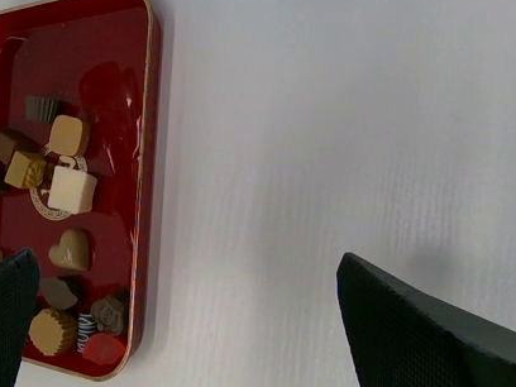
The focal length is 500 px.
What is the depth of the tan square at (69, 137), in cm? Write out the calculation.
Physical size ≈ 2.4 cm
Opposite edges: (65, 154), (74, 118)
Apparent size = sqrt((74 - 65)^2 + (154 - 118)^2) = 37 px
Distance from the camera = focal length * physical size / apparent size = 500 * 2.4 / 37 = 32.4 cm
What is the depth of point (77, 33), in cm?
33.7
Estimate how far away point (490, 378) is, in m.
0.074
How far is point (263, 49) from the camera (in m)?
0.268
